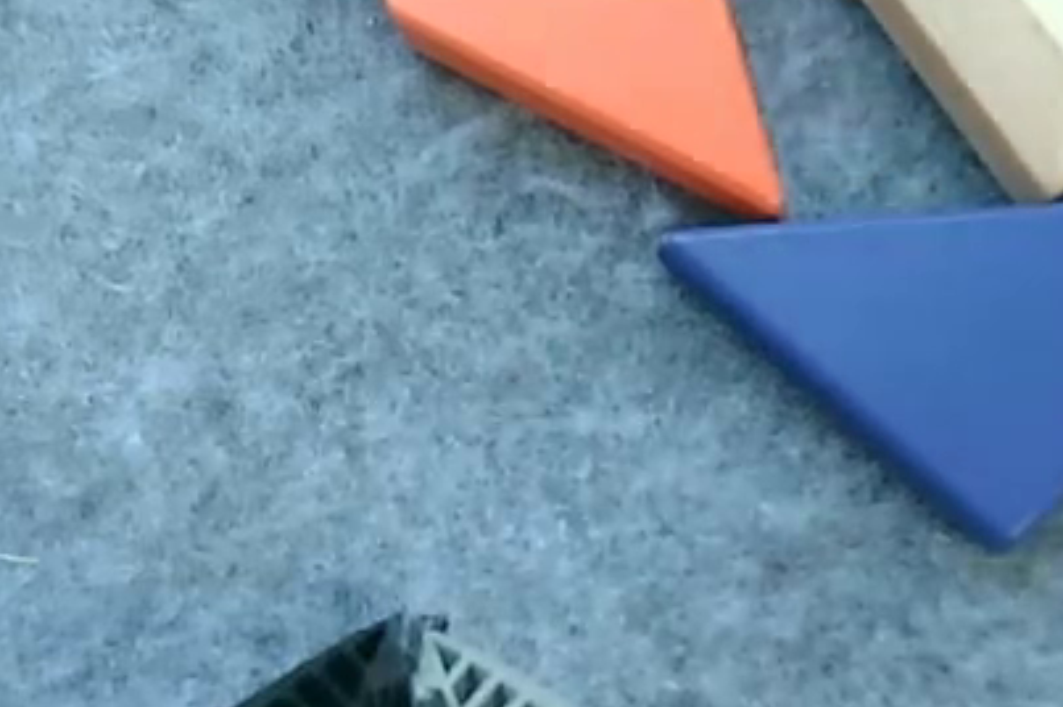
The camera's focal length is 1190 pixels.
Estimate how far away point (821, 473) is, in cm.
13.0
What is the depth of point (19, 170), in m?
0.15
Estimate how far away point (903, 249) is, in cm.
12.2
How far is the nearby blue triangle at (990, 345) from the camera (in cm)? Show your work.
Physical span: about 3.4 cm
Edges: (981, 209), (1005, 546)
Apparent span = sqrt((1005 - 981)^2 + (546 - 209)^2) = 338 px
Distance from the camera = focal length * physical span / apparent span = 1190 * 3.4 / 338 = 12.0 cm
